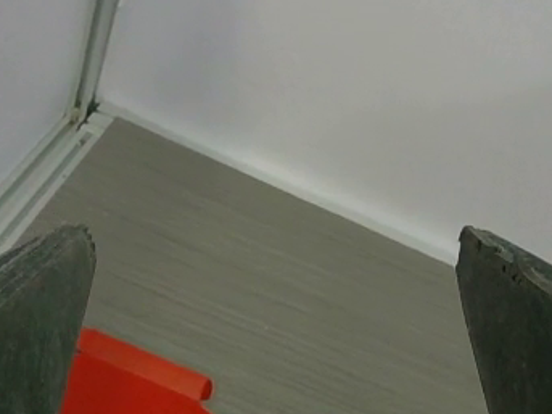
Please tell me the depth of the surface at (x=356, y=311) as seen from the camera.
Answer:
about 76.1 cm
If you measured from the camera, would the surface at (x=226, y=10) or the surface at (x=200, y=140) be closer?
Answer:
the surface at (x=226, y=10)
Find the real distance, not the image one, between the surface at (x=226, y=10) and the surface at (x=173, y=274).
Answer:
about 32.2 cm
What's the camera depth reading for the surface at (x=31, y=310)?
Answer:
about 11.4 cm
